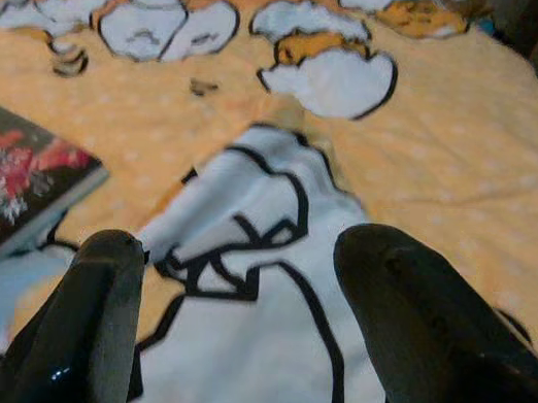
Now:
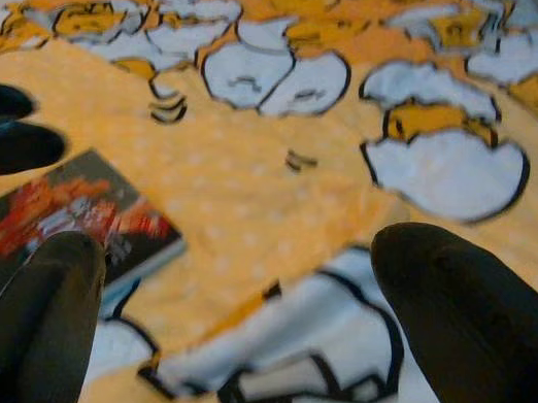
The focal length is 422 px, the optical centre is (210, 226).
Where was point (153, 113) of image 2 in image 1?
[55, 68]
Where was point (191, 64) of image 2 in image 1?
[86, 27]
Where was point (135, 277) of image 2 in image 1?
[62, 207]
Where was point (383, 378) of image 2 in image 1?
[295, 223]
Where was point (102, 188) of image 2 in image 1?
[15, 137]
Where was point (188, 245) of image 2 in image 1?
[110, 172]
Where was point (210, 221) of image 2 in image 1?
[128, 148]
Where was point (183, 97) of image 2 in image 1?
[83, 49]
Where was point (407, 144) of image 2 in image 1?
[297, 66]
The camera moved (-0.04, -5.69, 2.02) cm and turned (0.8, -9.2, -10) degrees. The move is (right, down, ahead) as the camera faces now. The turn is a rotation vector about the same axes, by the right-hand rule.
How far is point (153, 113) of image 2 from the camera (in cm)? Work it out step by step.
In image 1: (55, 68)
Lens distortion: small
With the camera's turn undone = (55, 68) rotated by (-0.8, 9.2, 10) degrees = (156, 63)
Parallax in y = 63 - 113 = -50 px
Pixels from centre = 63 - 226 = -163 px
Depth = (focal length * move down - pixels from centre * move ahead) / parallax = (422 * (-5.69) - (-163) * 2.02) / (-50) = (-2401.18 - (-329.26)) / (-50) = -2071.92 / (-50) = 41.4 cm
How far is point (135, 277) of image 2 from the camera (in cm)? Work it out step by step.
In image 1: (62, 207)
Lens distortion: small
With the camera's turn undone = (62, 207) rotated by (-0.8, 9.2, 10) degrees = (139, 195)
Parallax in y = 195 - 277 = -82 px
Pixels from centre = 195 - 226 = -31 px
Depth = (focal length * move down - pixels from centre * move ahead) / parallax = (422 * (-5.69) - (-31) * 2.02) / (-82) = (-2401.18 - (-62.62)) / (-82) = -2338.56 / (-82) = 28.5 cm
